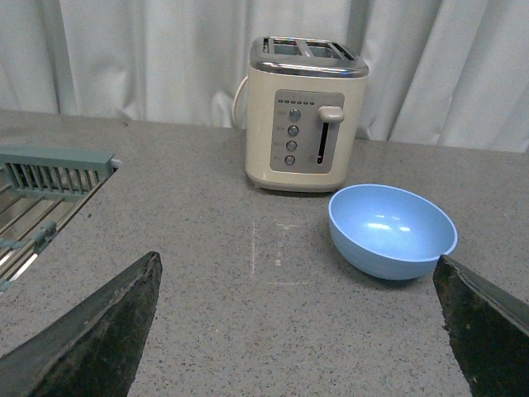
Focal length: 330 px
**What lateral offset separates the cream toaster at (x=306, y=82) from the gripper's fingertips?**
1.6 inches to the right, approximately.

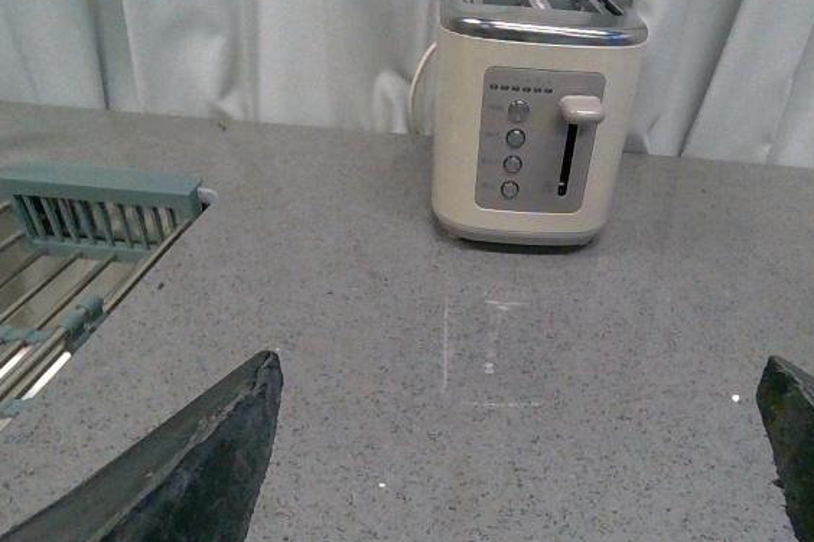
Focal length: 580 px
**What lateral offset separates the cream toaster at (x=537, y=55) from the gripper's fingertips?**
1.7 inches to the right, approximately.

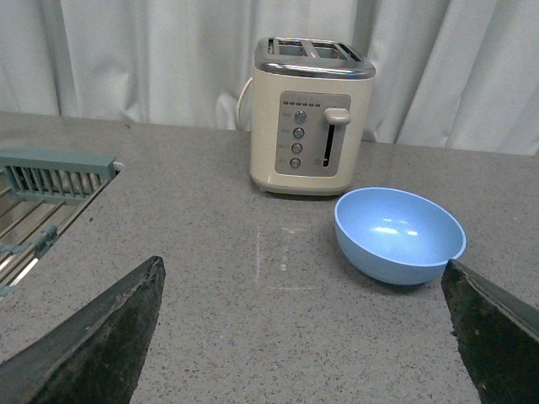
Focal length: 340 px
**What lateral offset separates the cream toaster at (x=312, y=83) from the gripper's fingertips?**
1.6 inches to the right, approximately.

